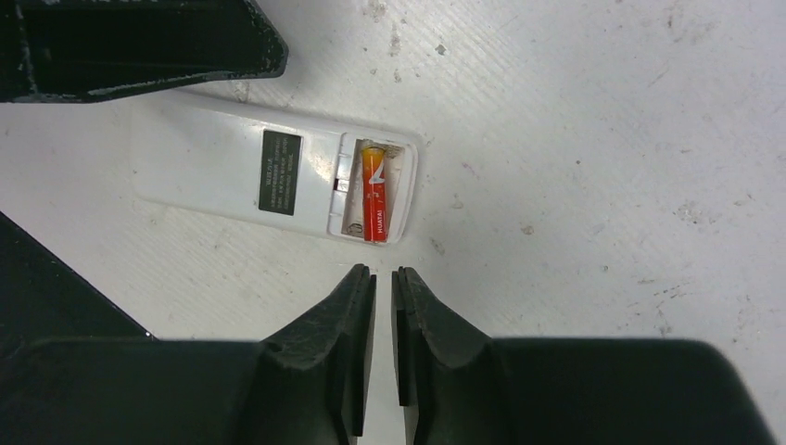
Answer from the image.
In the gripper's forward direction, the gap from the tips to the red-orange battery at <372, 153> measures 5.8 centimetres.
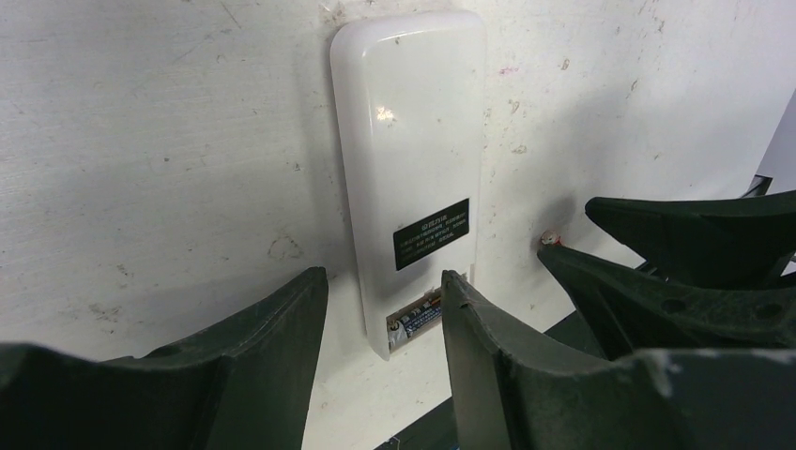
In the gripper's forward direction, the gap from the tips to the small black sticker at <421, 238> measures 1.2 centimetres.
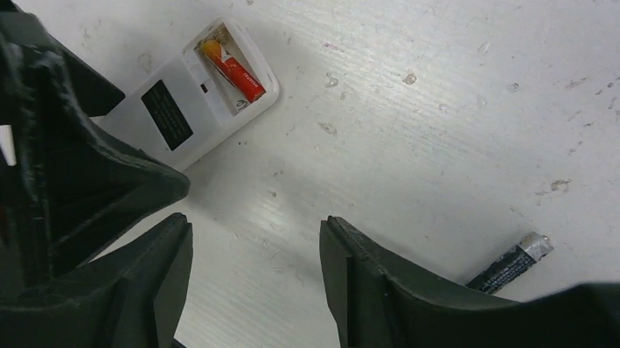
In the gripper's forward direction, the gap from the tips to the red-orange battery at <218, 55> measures 9.0 centimetres.
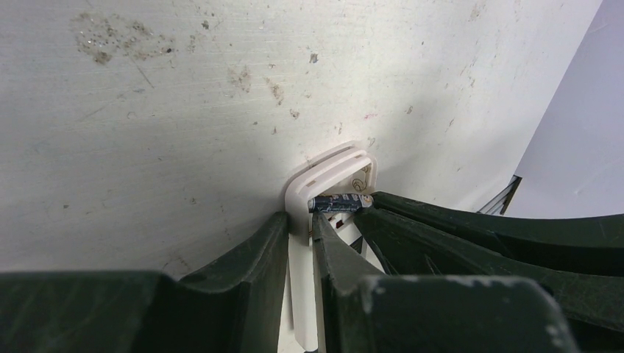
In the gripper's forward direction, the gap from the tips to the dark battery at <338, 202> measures 0.8 centimetres.
